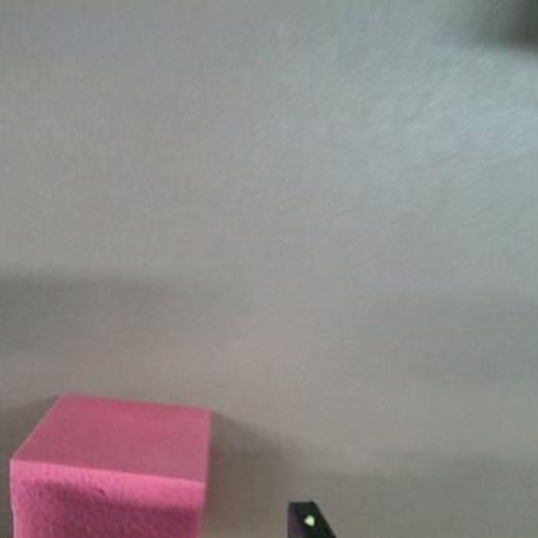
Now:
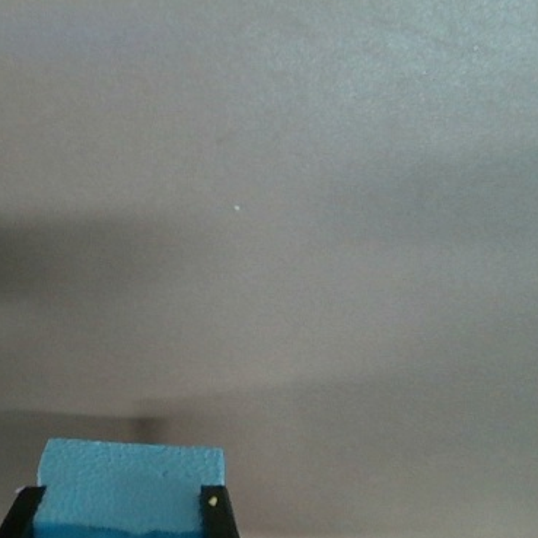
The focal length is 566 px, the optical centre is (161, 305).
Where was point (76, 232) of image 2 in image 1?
[99, 0]
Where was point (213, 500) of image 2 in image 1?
on the gripper
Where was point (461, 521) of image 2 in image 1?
[488, 407]
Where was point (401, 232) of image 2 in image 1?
[457, 39]
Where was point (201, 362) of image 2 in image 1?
[215, 168]
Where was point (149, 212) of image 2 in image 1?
out of view
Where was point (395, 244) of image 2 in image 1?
[448, 52]
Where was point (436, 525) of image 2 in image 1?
[459, 409]
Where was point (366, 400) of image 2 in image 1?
[395, 239]
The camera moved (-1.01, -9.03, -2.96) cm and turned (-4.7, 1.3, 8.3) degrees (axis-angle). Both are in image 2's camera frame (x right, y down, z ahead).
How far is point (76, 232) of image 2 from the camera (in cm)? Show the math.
Same point in image 1: (99, 0)
Lens distortion: small
Corrected for the turn = (99, 0) rotated by (4.7, -1.3, -8.3) degrees = (33, -50)
Disparity in y = -50 - 232 = -282 px
Pixels from centre = -50 - 305 = -355 px
Depth = (focal length * move down - pixels from centre * move ahead) / disparity = (566 * (-9.03) - (-355) * (-2.96)) / (-282) = (-5110.98 - 1050.8) / (-282) = -6161.78 / (-282) = 21.9 cm
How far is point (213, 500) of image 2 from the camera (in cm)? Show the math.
Same point in image 1: it moves with the camera, so can't triangulate
Estimated depth ~ 14.6 cm
